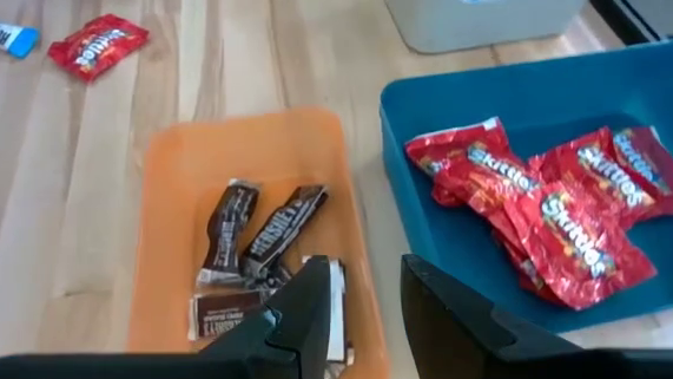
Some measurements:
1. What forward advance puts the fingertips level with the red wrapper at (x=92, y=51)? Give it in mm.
306
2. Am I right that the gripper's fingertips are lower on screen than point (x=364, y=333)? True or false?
false
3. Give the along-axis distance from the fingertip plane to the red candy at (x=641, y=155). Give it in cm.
20.4
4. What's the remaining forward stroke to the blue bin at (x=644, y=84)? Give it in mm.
239
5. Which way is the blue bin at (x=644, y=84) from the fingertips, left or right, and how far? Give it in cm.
right by 24.5
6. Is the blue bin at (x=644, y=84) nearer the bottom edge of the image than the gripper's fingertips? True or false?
false
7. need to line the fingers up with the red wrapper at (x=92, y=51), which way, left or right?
left
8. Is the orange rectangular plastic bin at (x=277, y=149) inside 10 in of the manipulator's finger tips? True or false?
true
